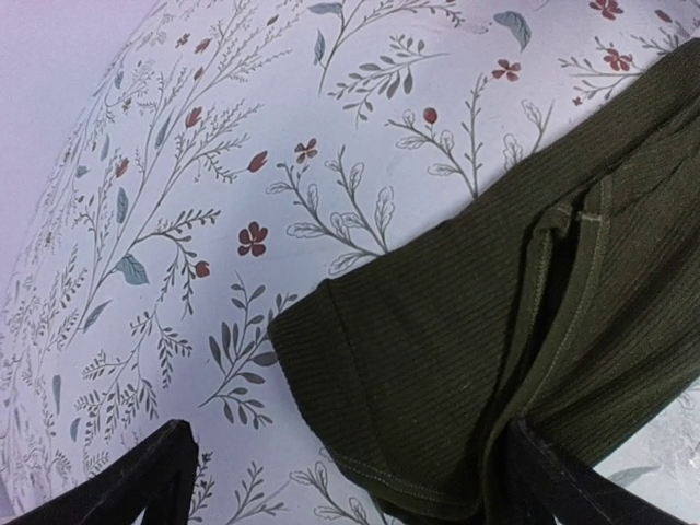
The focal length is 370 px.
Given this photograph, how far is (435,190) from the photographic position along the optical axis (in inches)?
5.11

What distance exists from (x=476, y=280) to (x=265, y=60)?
169mm

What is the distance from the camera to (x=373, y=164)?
0.143 meters

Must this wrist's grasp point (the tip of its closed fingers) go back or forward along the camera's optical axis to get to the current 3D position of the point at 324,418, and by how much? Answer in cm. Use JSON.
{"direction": "forward", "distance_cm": 2.3}

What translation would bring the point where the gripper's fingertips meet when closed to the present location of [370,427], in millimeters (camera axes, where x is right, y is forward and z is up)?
(7, 15, -1)

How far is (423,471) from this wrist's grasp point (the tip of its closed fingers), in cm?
2.7

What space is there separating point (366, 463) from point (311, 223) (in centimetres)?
9.1

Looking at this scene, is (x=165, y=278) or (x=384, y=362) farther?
(x=165, y=278)

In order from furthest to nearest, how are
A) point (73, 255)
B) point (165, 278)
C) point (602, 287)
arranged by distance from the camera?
point (73, 255), point (165, 278), point (602, 287)

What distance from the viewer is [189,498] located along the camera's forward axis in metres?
0.085

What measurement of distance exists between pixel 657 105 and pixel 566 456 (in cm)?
12.5

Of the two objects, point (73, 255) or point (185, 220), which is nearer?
point (185, 220)

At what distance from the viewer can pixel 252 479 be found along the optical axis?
0.129 meters

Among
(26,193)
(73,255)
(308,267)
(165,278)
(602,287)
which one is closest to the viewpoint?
(602,287)

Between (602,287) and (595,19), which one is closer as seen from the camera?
(602,287)

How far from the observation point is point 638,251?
0.291 feet

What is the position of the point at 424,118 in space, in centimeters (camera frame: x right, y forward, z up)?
(3.1, 13.9, 5.5)

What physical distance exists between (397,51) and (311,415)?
0.514ft

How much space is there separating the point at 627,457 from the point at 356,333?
99mm

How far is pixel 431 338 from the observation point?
0.110 m

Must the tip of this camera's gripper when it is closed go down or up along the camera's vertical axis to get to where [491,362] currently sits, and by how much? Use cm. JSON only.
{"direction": "up", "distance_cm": 2.1}

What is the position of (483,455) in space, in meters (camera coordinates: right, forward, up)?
(0.039, 0.091, -0.056)

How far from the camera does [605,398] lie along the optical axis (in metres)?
0.081

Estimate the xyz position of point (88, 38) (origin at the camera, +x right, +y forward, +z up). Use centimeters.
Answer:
(-27.5, 28.3, 23.2)

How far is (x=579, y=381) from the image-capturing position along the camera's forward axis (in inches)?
3.38

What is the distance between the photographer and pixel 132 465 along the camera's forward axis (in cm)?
6.5

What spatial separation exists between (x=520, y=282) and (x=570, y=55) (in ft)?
0.330
